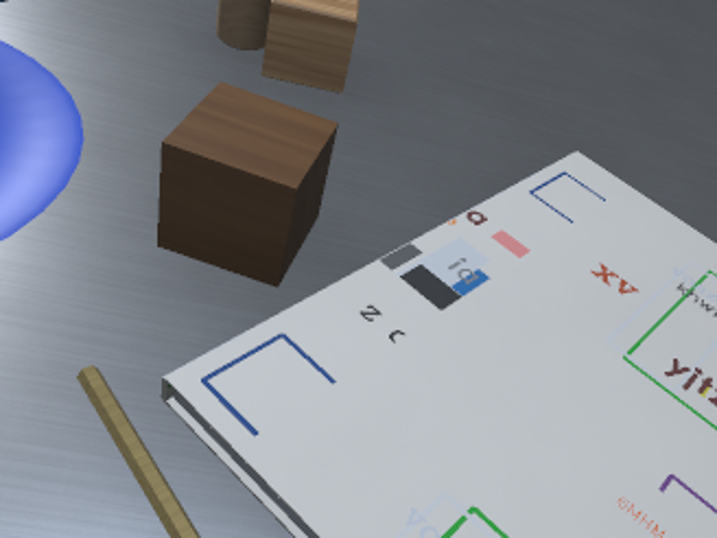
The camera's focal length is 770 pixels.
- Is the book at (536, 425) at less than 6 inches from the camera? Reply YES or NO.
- NO.
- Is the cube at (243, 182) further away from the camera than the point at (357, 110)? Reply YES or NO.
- NO.
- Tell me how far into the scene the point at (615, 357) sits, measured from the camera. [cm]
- 23.4 centimeters.
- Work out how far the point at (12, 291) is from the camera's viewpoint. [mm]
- 221 millimeters.
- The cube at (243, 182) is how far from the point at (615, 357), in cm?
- 12.4 centimeters.
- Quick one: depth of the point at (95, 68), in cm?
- 30.8 centimeters.
